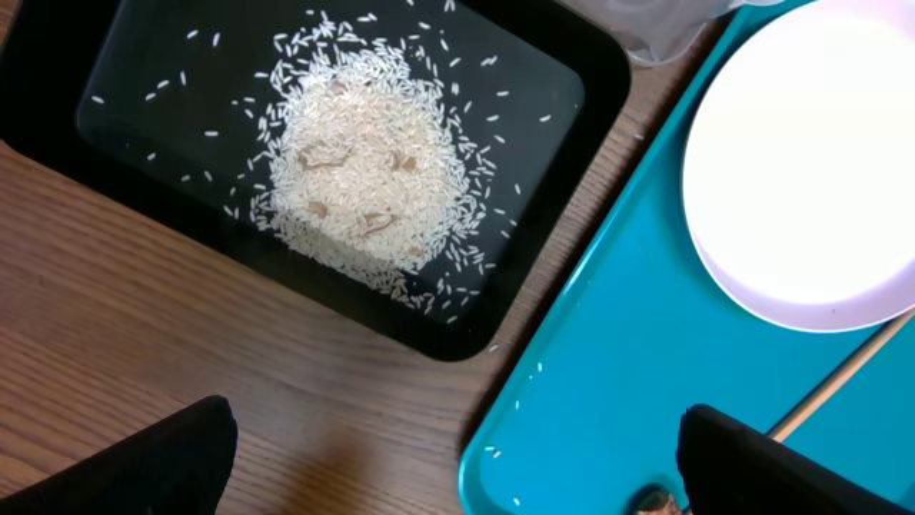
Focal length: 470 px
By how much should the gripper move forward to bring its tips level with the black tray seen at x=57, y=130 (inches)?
About 7.2 inches.
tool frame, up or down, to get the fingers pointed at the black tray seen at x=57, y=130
Up.
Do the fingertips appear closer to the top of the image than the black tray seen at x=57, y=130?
No.
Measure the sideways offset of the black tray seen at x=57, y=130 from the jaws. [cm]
Left 21.8 centimeters.
